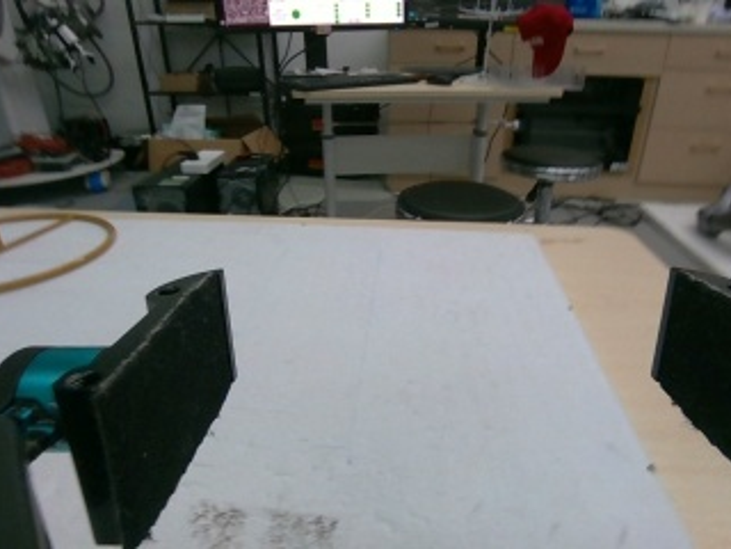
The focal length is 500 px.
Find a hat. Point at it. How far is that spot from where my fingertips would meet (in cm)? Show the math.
Where the fingertips would meet: at (429, 302), depth: about 11.2 cm
Hat: at (542, 30), depth: about 141.0 cm
Forward = object depth - fingertip depth = 141.0 - 11.2 = 129.8 cm
Right of the fingertips: about 42.6 cm
Down from the fingertips: about -69.8 cm
Straight-line distance = sqrt(forward^2 + right^2 + down^2) = sqrt(129.8^2 + 42.6^2 + (-69.8)^2) = 153.4 cm
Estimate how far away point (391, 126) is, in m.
2.569
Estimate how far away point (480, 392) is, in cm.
23.3
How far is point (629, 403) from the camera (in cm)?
25.2
